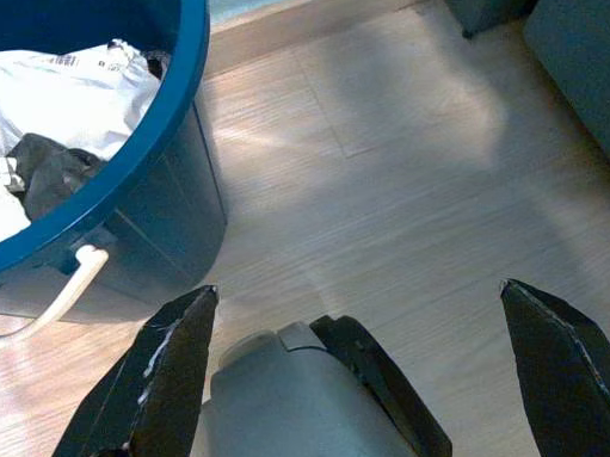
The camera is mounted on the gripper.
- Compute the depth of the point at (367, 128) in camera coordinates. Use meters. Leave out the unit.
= 0.595
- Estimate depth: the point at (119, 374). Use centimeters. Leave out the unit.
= 7.8
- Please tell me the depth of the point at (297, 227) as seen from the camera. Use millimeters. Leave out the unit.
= 553
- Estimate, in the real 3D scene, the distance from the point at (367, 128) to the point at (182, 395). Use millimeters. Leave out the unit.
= 538
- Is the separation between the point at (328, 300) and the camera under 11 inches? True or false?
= False
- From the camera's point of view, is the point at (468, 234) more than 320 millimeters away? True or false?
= True
